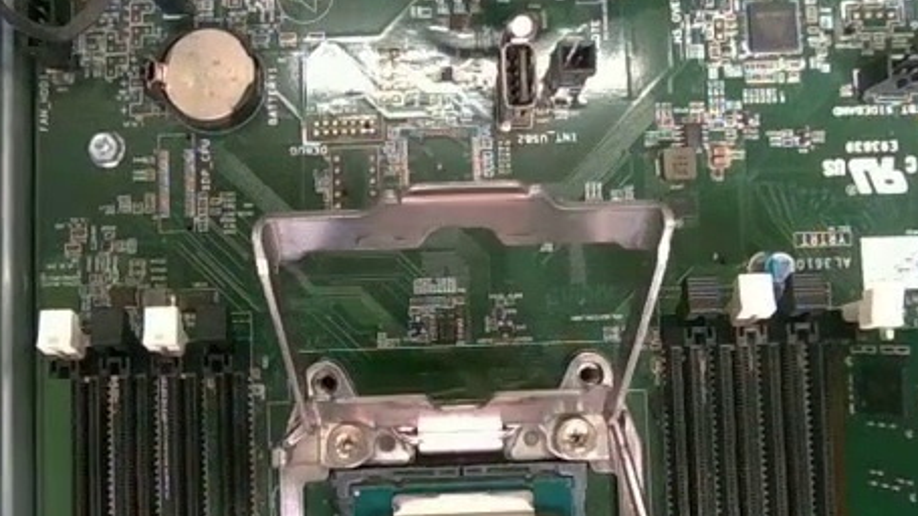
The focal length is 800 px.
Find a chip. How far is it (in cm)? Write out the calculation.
Position in the image: (773, 25)
Endpoints: (747, 26), (799, 26)
Size in pixels = 799 − 747 = 52 px
True size ≈ 1.2 cm
Depth = focal length × true size ÷ size in pixels = 800 × 1.2 ÷ 52 = 18.5 cm
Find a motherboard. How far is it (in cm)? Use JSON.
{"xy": [844, 119], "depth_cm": 17.3}
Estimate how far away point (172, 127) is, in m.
0.174
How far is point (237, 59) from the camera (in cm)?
16.9
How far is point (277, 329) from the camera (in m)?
0.164
